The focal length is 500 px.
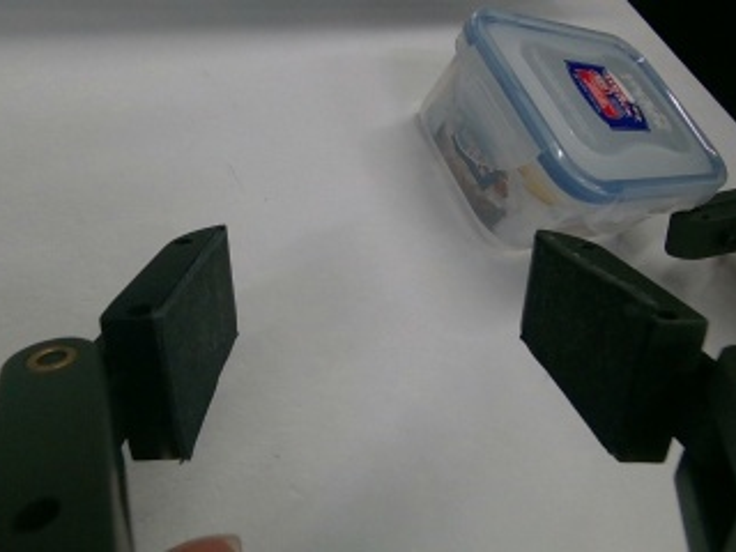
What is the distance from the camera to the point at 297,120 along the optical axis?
0.634ft

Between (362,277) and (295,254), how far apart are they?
2.4 centimetres

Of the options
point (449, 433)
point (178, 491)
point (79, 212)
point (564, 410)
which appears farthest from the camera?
point (564, 410)

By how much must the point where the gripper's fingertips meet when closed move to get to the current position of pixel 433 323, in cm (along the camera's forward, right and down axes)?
(6.4, 1.7, 1.4)

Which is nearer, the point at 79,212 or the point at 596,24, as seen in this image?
the point at 79,212

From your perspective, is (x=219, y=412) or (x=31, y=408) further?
(x=219, y=412)

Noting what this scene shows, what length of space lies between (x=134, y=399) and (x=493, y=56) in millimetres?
170

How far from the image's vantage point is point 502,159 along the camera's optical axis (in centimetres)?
19.4

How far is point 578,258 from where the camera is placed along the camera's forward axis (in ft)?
0.308

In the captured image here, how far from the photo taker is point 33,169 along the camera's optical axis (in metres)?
0.135

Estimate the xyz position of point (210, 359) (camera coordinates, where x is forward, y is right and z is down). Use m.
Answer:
(0.091, -0.029, 0.015)

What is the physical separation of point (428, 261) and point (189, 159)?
92mm

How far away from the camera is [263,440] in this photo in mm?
129

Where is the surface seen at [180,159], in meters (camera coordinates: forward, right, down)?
(0.159, -0.061, -0.038)

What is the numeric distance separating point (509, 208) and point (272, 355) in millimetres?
114

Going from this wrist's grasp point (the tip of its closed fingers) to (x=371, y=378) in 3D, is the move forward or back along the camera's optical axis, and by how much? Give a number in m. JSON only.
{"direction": "forward", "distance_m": 0.041}

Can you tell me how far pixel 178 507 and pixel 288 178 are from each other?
110 mm

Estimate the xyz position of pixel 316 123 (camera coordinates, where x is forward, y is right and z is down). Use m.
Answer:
(0.197, -0.021, -0.061)

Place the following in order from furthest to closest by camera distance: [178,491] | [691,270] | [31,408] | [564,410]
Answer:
[691,270] > [564,410] > [178,491] > [31,408]

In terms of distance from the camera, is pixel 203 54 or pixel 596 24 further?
pixel 596 24

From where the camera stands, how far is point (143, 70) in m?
0.169

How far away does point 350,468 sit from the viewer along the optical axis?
0.448 feet

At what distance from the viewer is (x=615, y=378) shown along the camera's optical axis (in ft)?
0.274

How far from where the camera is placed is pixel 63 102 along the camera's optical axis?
0.489 ft

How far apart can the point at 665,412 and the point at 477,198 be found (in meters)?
0.143

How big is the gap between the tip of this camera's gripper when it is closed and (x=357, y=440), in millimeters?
54

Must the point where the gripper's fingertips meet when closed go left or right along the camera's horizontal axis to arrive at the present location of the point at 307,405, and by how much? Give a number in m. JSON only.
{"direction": "left", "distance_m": 0.022}
